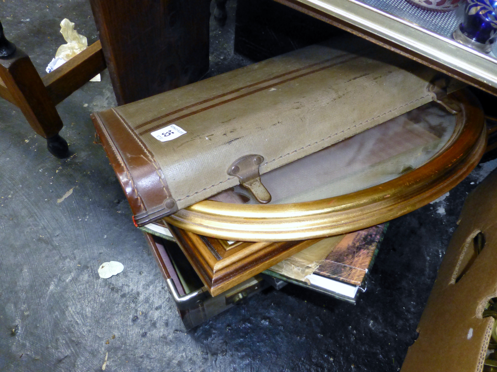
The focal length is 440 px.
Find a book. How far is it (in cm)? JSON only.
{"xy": [334, 264], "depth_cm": 58.5}
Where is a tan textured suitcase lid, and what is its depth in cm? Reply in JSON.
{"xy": [254, 121], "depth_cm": 56.2}
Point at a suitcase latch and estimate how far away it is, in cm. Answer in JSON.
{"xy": [250, 176], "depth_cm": 54.8}
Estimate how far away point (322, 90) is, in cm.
60.6
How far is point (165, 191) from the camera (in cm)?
51.1
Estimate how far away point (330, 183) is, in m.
0.58
